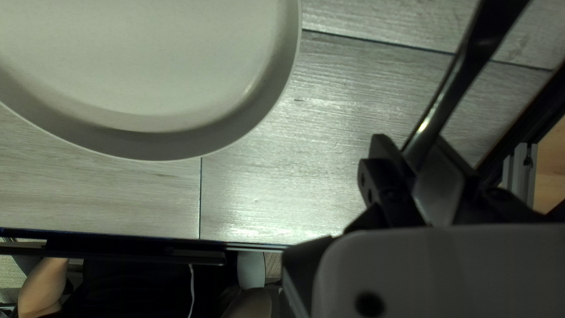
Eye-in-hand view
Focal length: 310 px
Input: Can you tell me whether the surface at (311, 150) or the surface at (114, 29) is closer to the camera?
Output: surface at (114, 29)
Input: What depth does the camera see the surface at (37, 62) at in millimetres? Number only.
Output: 254
Input: Looking at this photo, is the surface at (415, 243) farther from the camera than the surface at (292, 66)?
Output: no
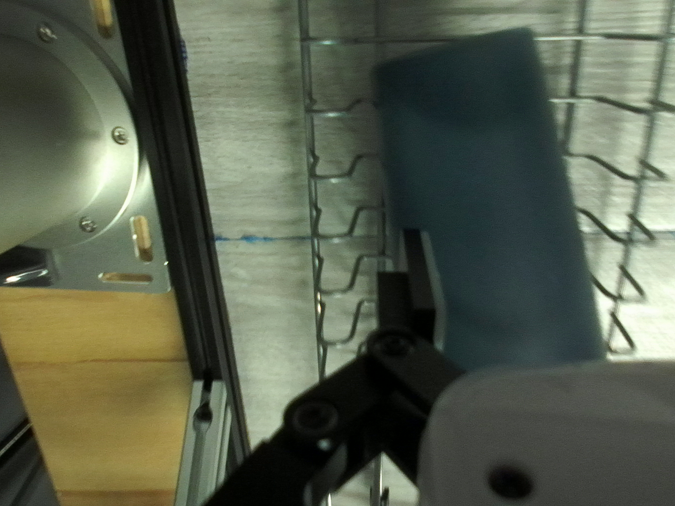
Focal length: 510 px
Input: What depth does the camera see the surface at (313, 73) at in millimetres? Number only.
Output: 260
Input: Looking at this photo, is the surface at (71, 161) farther from the camera than the surface at (261, 277)?
Output: no
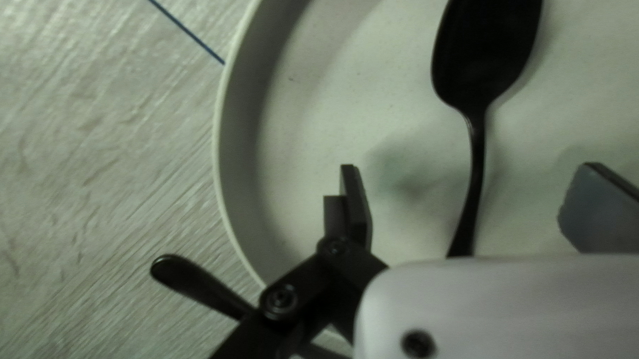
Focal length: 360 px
Input: What depth does the camera see the black long-handled spoon @ (486, 60) at in millimetres? Number only.
Output: 146
Input: Looking at this photo, is the slim black handle @ (200, 286) farther from the camera than the surface at (528, 155)?
Output: yes
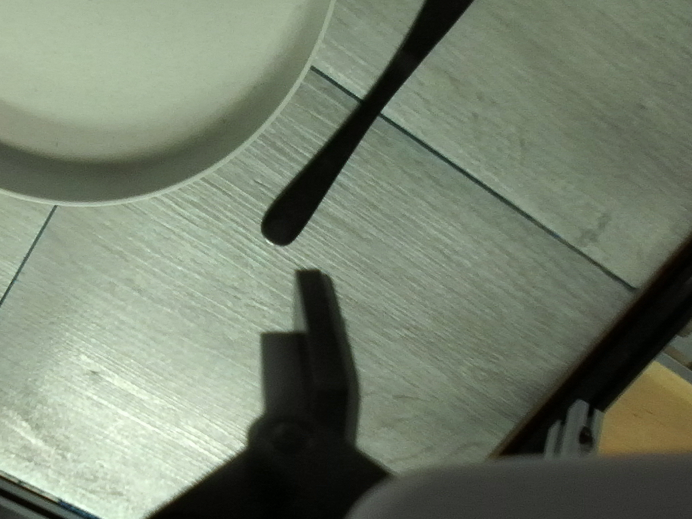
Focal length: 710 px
Input: What depth does the camera see the surface at (666, 244) at in millimetres? Number only.
Output: 440
Input: Looking at this photo, is the surface at (268, 465) farther from the camera than the surface at (539, 105)?
Output: no
